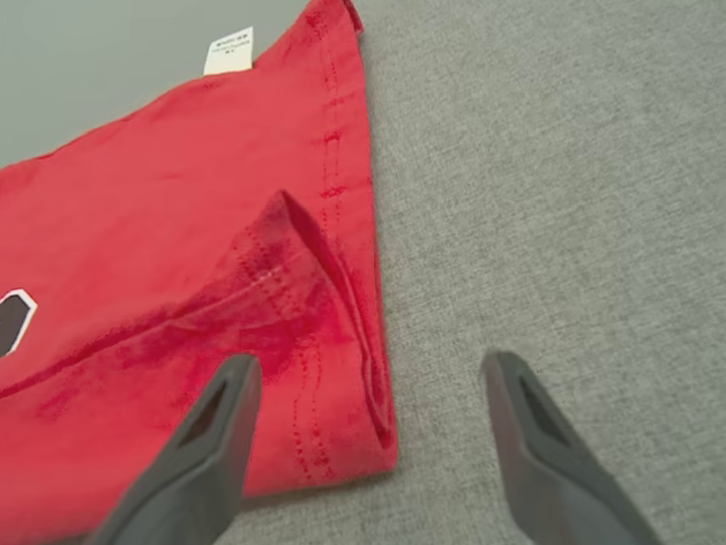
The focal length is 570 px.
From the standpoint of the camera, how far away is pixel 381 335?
0.145 m

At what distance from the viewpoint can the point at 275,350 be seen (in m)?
0.147

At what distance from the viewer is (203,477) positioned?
7.8 cm

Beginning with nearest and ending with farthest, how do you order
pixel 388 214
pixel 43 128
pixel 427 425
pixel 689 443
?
1. pixel 689 443
2. pixel 427 425
3. pixel 388 214
4. pixel 43 128

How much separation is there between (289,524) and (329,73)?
18.2 cm

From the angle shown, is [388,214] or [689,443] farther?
[388,214]

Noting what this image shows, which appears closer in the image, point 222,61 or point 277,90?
point 277,90

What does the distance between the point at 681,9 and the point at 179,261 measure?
0.190 metres

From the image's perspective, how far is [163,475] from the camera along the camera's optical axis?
77 millimetres

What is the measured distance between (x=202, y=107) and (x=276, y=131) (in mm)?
65

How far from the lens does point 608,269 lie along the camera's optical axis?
139 millimetres

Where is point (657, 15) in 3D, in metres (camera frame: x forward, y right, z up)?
(0.200, 0.100, 0.087)

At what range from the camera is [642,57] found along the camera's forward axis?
0.187 metres

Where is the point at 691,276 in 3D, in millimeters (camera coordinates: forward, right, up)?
(130, 75, -1)

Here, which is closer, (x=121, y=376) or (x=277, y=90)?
(x=121, y=376)

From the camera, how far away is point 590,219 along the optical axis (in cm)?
15.0

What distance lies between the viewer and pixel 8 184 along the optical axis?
0.307 m

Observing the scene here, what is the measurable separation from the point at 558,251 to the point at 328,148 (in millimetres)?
94

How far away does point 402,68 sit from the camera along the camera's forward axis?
9.32 inches

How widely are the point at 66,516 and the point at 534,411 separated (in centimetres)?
12.3

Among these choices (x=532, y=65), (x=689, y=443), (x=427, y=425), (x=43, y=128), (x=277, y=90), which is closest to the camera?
(x=689, y=443)

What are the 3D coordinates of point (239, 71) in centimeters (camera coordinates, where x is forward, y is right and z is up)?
(28.7, -6.1, 9.9)

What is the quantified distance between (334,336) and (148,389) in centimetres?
5.6
